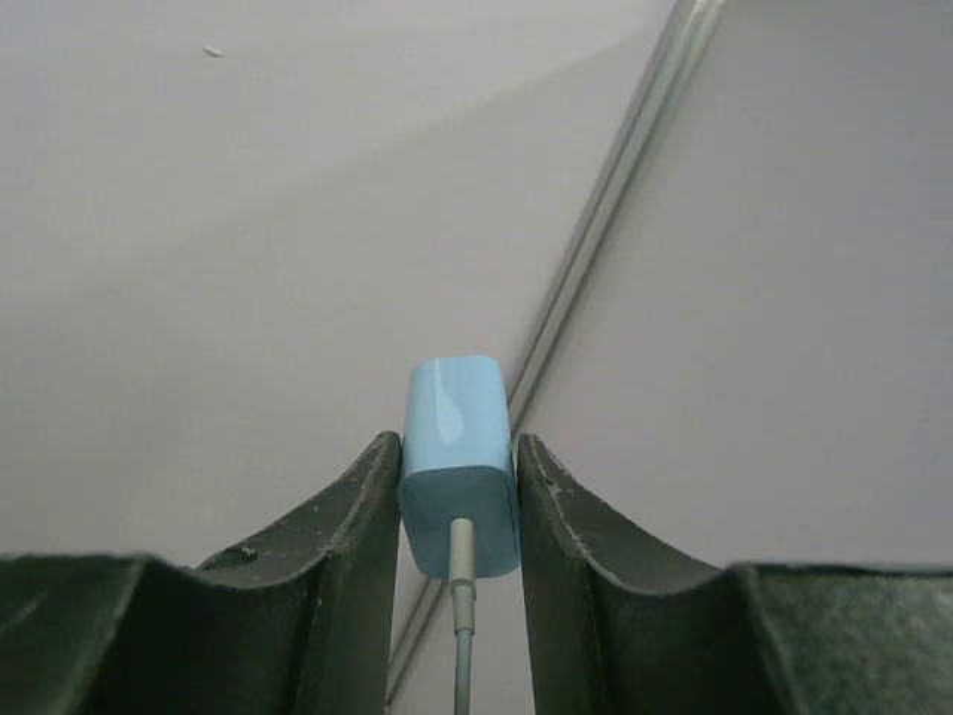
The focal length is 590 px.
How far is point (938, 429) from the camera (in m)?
0.452
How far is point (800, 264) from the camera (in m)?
0.493
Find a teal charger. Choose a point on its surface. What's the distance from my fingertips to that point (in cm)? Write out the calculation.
Where the fingertips would meet: pixel (461, 441), depth ≈ 14.9 cm
Teal charger: pixel (457, 475), depth ≈ 10.8 cm
Forward = object depth - fingertip depth = 10.8 - 14.9 = -4.1 cm
Right of the fingertips ≈ 0.0 cm
Down from the fingertips ≈ 0.1 cm
Straight-line distance = √(forward² + right² + down²) = √((-4.1)² + 0.0² + 0.1²) = 4.1 cm
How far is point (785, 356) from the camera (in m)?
0.505
